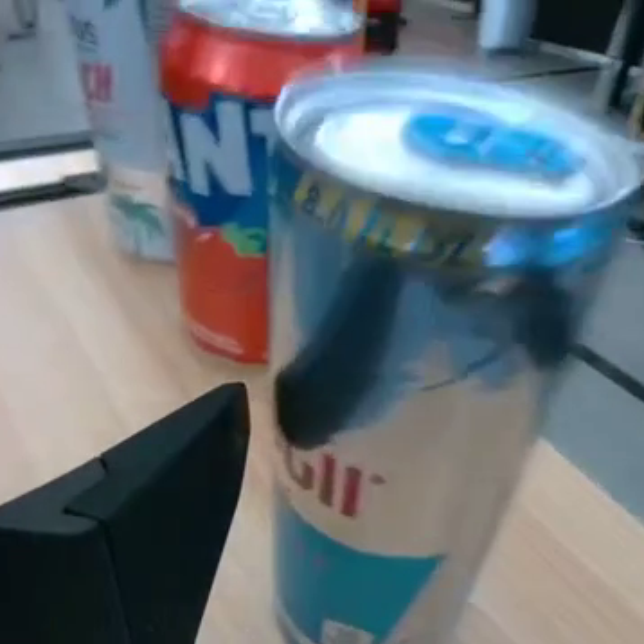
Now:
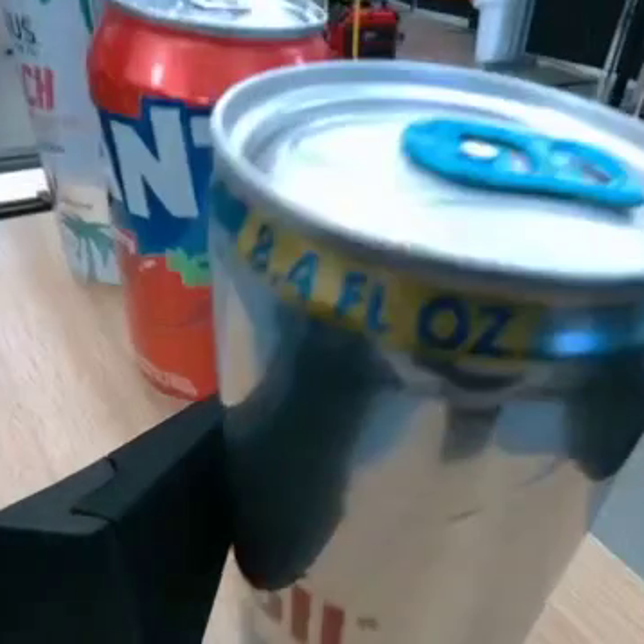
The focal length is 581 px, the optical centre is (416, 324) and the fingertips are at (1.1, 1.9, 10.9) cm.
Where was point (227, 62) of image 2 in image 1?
[279, 62]
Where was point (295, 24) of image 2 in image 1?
[334, 31]
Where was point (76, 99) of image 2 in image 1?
[136, 93]
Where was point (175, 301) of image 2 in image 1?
[227, 269]
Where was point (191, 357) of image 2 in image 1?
[239, 319]
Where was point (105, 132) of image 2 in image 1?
[173, 122]
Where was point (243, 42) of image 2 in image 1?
[292, 46]
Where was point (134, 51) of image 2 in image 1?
[200, 53]
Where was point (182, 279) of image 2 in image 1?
[235, 249]
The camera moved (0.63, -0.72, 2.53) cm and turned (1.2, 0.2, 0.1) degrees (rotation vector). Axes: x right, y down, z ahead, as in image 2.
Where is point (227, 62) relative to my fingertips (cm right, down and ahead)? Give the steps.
Same point in image 1: (279, 62)
Lens distortion: small
With the camera's turn undone = (279, 62) rotated by (-1.2, -0.2, -0.1) degrees = (278, 77)
Disparity in x = 278 - 227 = 51 px
Pixels from centre = 278 - 416 = -138 px
Depth = (focal length · move right - pixels from centre · move ahead) / disparity = (581 · 0.63 - (-138) · 2.53) / 51 = (366.03 - (-349.14)) / 51 = 715.17 / 51 = 14.0 cm
Right of the camera = (x - centre x) · depth / focal length = (227 - 416) · 14.0 / 581 = -4.6 cm
Down from the camera = (y - centre y) · depth / focal length = (62 - 324) · 14.0 / 581 = -6.3 cm
From the fingertips = (right, down, depth) - fingertips = (-4.6, -6.3, 14.0) - (1.1, 1.9, 10.9) = (-5.7, -8.2, 3.1) cm
Between the fingers? no
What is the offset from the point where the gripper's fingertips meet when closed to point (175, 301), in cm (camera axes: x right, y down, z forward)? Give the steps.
Same point in image 1: (227, 269)
Lens distortion: small
With the camera's turn undone = (227, 269) rotated by (-1.2, -0.2, -0.1) degrees = (225, 282)
Disparity in x = 225 - 175 = 50 px
Pixels from centre = 225 - 416 = -191 px
Depth = (focal length · move right - pixels from centre · move ahead) / disparity = (581 · 0.63 - (-191) · 2.53) / 50 = (366.03 - (-483.23)) / 50 = 849.26 / 50 = 17.0 cm
Right of the camera = (x - centre x) · depth / focal length = (175 - 416) · 17.0 / 581 = -7.1 cm
Down from the camera = (y - centre y) · depth / focal length = (301 - 324) · 17.0 / 581 = -0.7 cm
From the fingertips = (right, down, depth) - fingertips = (-7.1, -0.7, 17.0) - (1.1, 1.9, 10.9) = (-8.2, -2.6, 6.1) cm
Between the fingers? no
